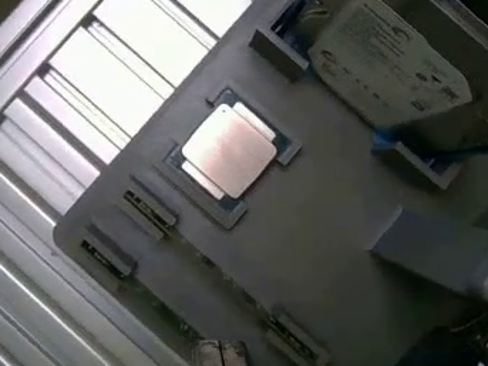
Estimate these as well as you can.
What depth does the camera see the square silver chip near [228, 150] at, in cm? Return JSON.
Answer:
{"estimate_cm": 30.9}
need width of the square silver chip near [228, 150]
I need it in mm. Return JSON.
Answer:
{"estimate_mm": 48}
